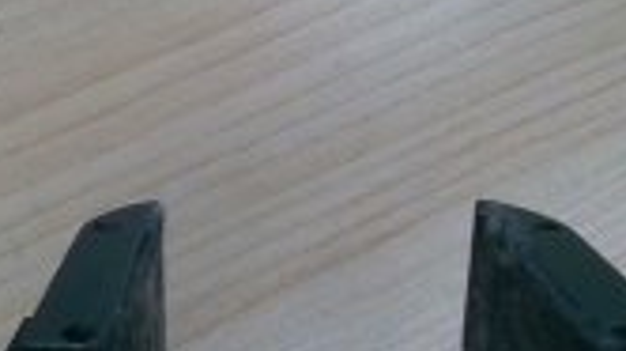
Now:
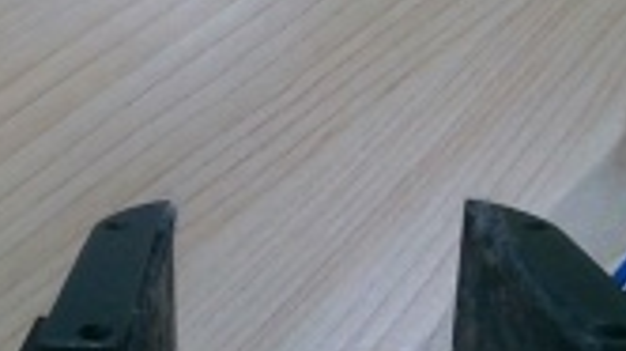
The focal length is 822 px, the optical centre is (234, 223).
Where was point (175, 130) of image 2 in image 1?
[545, 38]
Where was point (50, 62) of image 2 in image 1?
out of view
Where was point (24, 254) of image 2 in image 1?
[375, 127]
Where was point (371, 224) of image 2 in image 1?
out of view
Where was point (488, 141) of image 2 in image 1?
out of view
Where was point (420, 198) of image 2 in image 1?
out of view
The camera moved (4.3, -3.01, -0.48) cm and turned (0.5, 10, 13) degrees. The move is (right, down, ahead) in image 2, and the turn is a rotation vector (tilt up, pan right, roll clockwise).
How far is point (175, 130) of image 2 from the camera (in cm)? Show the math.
In image 1: (545, 38)
Lens distortion: small
Without the rotation = (545, 38) rotated by (-0.5, -10, -13) degrees = (345, 7)
Disparity in x = 345 - 175 = 170 px
Pixels from centre = 345 - 234 = 111 px
Depth = (focal length × move right - pixels from centre × move ahead) / disparity = (822 × 4.3 - 111 × (-0.48)) / 170 = (3534.6 - (-53.28)) / 170 = 3587.88 / 170 = 21.1 cm
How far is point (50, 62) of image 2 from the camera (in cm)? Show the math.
In image 1: out of view, so can't triangulate
Depth ≈ 22.5 cm
